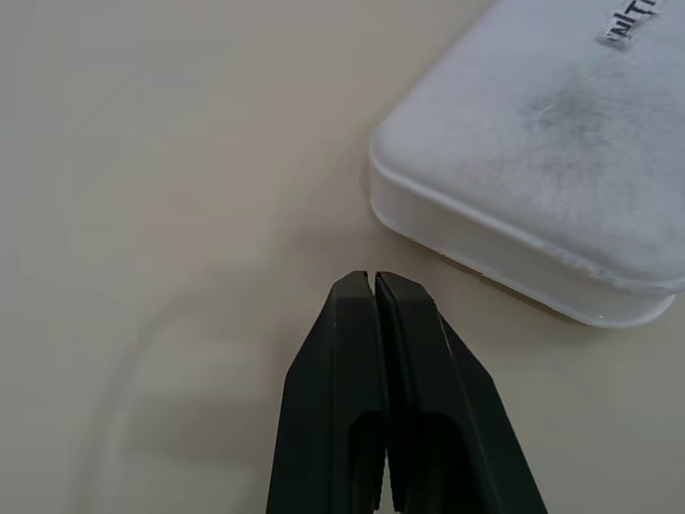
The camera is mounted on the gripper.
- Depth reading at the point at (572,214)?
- 9.5 cm.
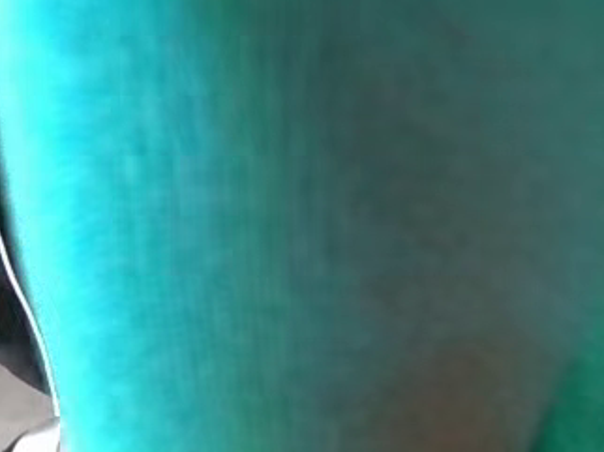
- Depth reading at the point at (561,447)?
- 5.8 cm.
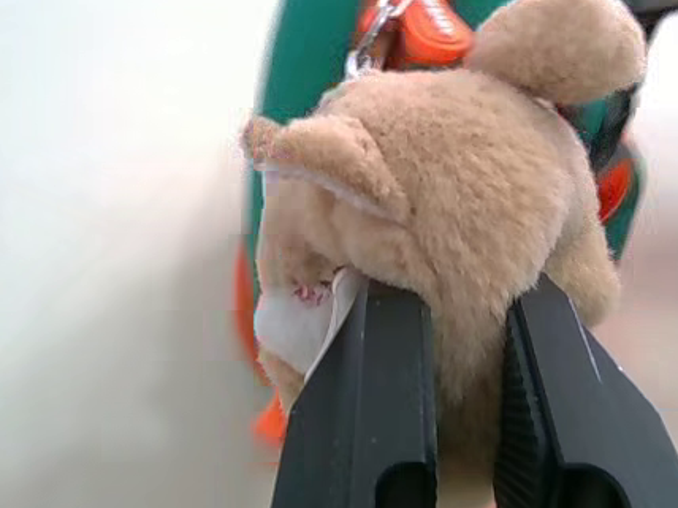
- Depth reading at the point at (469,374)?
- 7.7 cm.
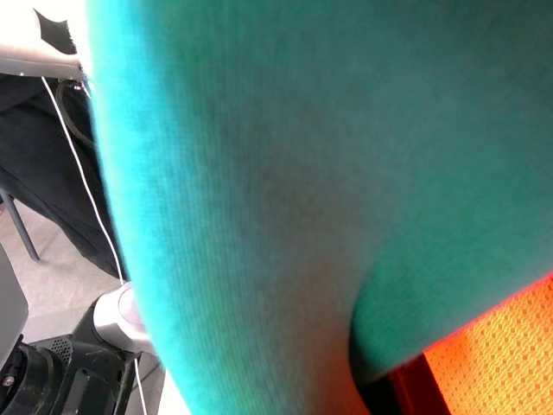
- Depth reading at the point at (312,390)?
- 5.7 cm.
